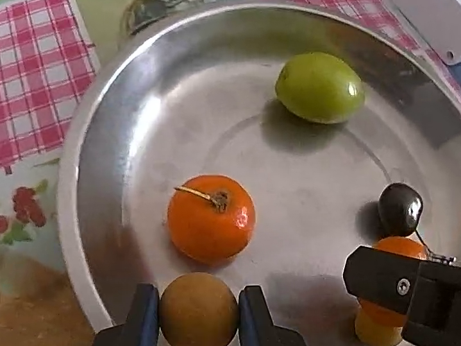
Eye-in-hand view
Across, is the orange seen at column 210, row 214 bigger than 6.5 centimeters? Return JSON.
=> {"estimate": false}
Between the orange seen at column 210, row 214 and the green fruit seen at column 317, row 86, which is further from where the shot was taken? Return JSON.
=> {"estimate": "green fruit"}
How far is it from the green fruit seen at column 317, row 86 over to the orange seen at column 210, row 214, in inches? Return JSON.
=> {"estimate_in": 3.6}
